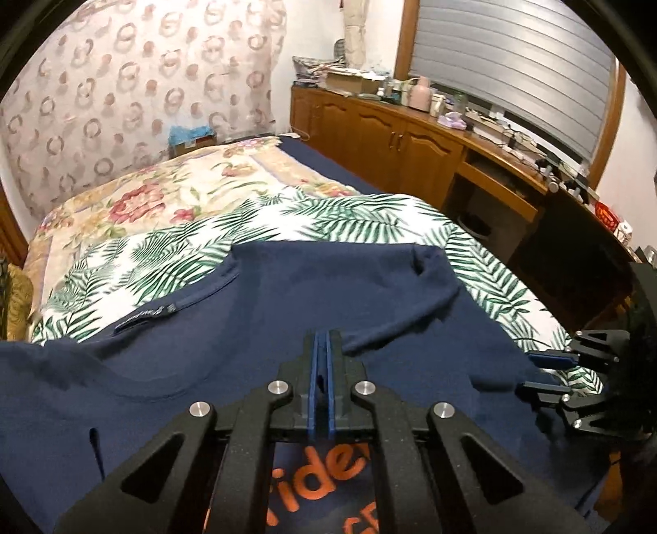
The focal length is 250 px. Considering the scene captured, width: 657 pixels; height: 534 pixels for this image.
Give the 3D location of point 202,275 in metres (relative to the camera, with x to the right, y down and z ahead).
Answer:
(-0.110, -0.001, 0.217)

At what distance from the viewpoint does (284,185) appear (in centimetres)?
85.2

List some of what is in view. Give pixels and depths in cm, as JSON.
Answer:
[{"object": "wooden cabinet", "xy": [394, 139], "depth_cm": 123.1}, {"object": "floral quilt", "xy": [157, 198], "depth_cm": 73.5}]

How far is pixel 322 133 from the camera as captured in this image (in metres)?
1.66

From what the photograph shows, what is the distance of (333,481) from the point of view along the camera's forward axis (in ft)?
0.37

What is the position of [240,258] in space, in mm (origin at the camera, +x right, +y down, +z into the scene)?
(-76, -18, 232)

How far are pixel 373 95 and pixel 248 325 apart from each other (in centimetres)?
169.1

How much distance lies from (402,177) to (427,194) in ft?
0.59

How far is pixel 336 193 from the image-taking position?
0.84 metres

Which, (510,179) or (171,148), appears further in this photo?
(171,148)

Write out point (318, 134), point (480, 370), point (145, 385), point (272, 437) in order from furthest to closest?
point (318, 134), point (480, 370), point (145, 385), point (272, 437)

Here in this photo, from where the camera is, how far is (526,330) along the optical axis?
198mm

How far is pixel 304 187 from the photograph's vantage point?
2.790 feet

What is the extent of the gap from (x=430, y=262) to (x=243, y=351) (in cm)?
18.7

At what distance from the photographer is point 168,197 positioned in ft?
2.45

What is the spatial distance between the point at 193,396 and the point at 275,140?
4.442 ft

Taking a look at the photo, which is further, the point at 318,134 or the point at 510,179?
the point at 318,134

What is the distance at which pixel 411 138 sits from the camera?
1.15 metres
